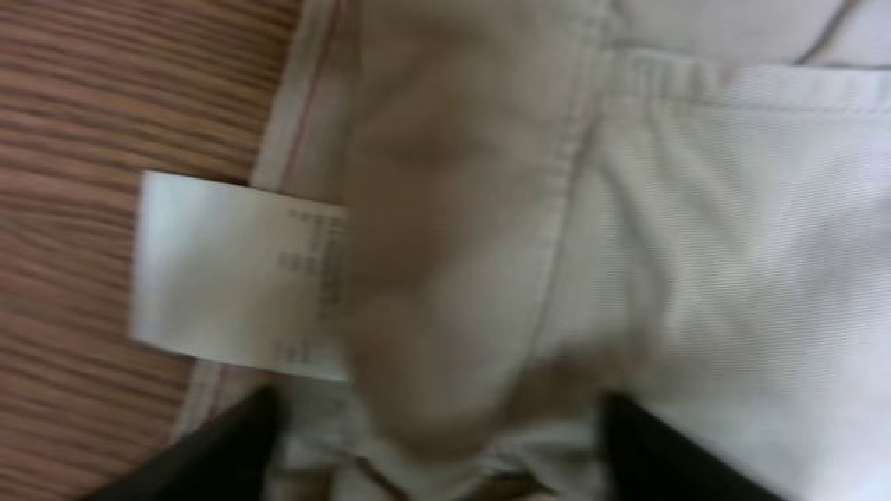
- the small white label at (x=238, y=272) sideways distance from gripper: left: 45 mm
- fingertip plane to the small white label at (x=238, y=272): 16 mm
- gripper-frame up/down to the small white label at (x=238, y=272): up: 25 mm
